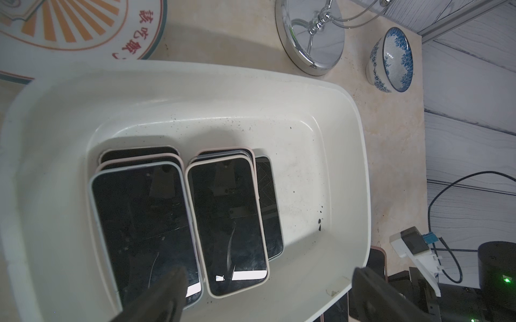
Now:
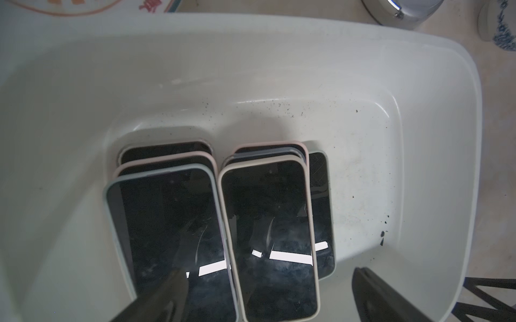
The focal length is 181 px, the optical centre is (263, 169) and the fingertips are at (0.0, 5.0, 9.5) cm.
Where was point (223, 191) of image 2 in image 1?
[188, 182]
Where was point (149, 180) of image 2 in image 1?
[129, 173]
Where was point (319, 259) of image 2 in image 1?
[270, 241]
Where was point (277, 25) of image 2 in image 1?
[224, 71]
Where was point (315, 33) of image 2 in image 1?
[249, 77]
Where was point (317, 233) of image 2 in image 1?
[266, 220]
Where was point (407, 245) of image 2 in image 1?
[337, 228]
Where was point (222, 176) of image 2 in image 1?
[189, 170]
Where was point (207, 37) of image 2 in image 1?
[177, 75]
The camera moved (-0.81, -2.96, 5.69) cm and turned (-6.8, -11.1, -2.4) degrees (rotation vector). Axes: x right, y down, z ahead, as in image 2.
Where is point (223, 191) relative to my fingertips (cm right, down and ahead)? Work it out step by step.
Match in image 1: (188, 182)
Lens distortion: small
With the camera's turn undone = (188, 182) rotated by (6.8, 11.1, 2.4) degrees = (227, 158)
Disparity in y = 158 − 191 = -33 px
Pixels from centre = 158 − 169 = -11 px
Depth = (focal length × move down − pixels from centre × move ahead) / disparity = (181 × (-2.96) − (-11) × 5.69) / (-33) = (-535.76 − (-62.59)) / (-33) = -473.17 / (-33) = 14.3 cm
Right of the camera = (x − centre x) × depth / focal length = (223 − 263) × 14.3 / 181 = -3.2 cm
Down from the camera = (y − centre y) × depth / focal length = (191 − 169) × 14.3 / 181 = 1.7 cm
Offset = (right, down, depth) − fingertips = (-3.2, 1.7, 14.3) − (0.0, 5.0, 9.5) = (-3.2, -3.3, 4.8) cm
Would closing now pinch that exact spot? no
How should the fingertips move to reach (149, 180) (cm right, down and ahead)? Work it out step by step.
Match in image 1: (129, 173)
Lens distortion: small
With the camera's turn undone = (129, 173) rotated by (6.8, 11.1, 2.4) degrees = (177, 148)
Disparity in y = 148 − 180 = -32 px
Pixels from centre = 148 − 169 = -21 px
Depth = (focal length × move down − pixels from centre × move ahead) / disparity = (181 × (-2.96) − (-21) × 5.69) / (-32) = (-535.76 − (-119.49)) / (-32) = -416.27 / (-32) = 13.0 cm
Right of the camera = (x − centre x) × depth / focal length = (149 − 263) × 13.0 / 181 = -8.2 cm
Down from the camera = (y − centre y) × depth / focal length = (180 − 169) × 13.0 / 181 = 0.8 cm
Offset = (right, down, depth) − fingertips = (-8.2, 0.8, 13.0) − (0.0, 5.0, 9.5) = (-8.2, -4.2, 3.5) cm
Would closing now pinch that exact spot? no
